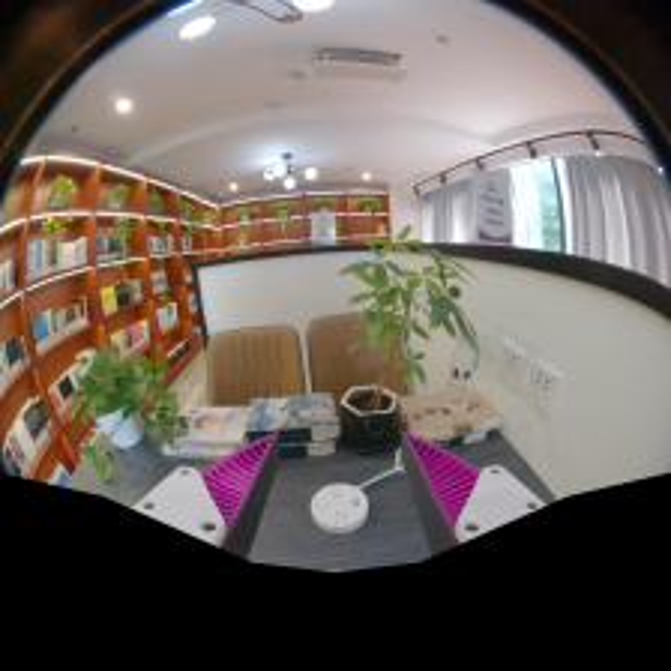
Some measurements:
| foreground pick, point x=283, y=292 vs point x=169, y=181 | Point x=283, y=292. |
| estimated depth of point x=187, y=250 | 10 ft. |
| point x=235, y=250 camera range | 15 ft. |
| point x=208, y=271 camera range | 5 ft. |
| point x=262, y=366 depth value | 3 ft. |
